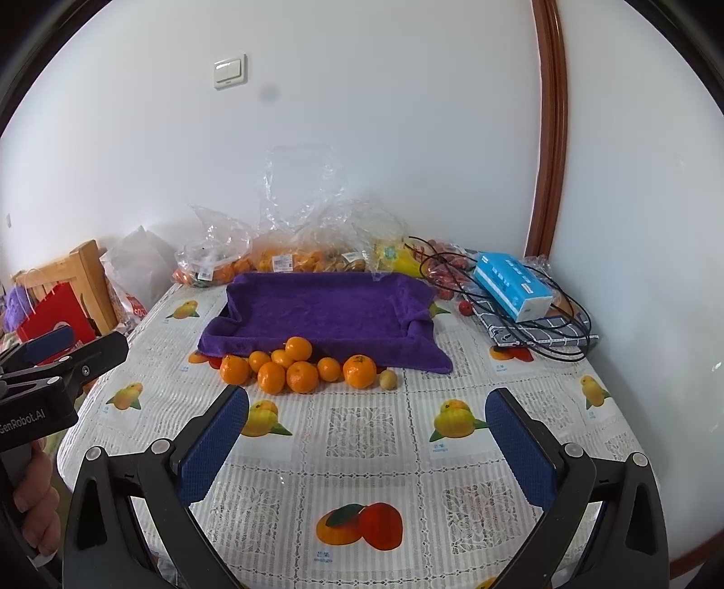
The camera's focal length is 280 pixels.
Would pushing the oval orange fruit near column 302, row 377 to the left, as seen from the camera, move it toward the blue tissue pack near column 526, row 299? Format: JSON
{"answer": "no"}
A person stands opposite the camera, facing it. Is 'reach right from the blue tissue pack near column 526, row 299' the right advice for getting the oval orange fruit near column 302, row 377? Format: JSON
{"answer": "yes"}
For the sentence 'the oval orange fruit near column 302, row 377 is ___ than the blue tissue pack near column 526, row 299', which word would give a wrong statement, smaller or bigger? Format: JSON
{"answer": "bigger"}
